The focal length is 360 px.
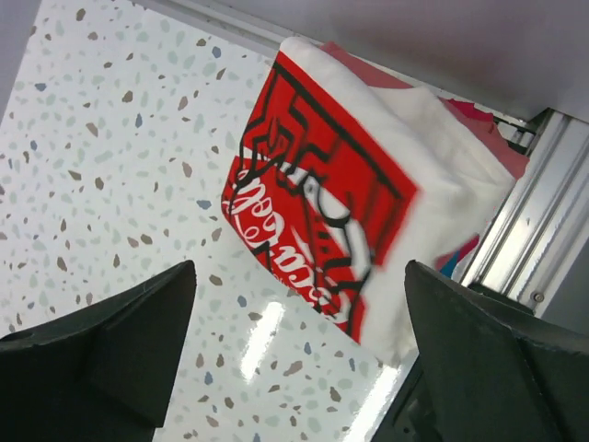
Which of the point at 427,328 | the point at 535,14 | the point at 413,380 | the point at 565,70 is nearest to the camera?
the point at 427,328

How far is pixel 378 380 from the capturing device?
43.6 cm

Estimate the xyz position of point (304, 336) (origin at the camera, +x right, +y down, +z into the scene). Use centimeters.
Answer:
(0.3, 13.9, 45.7)

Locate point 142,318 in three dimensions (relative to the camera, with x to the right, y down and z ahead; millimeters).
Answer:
(-44, 25, 99)

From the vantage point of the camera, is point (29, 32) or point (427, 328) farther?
point (29, 32)

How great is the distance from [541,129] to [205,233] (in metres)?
0.417

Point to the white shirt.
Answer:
[367,175]

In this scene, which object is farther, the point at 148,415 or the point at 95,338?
the point at 148,415

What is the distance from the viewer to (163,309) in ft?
0.375

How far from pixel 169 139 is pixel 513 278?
18.10 inches

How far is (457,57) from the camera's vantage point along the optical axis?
1.143ft

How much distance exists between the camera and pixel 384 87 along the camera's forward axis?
295 mm

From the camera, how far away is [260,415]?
47.5 cm

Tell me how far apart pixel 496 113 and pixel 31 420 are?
492 millimetres

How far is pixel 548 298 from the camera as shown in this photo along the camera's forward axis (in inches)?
15.06

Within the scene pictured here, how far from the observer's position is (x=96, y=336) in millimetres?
78

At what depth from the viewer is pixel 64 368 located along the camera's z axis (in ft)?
0.221

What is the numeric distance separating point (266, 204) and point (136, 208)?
25.2 cm
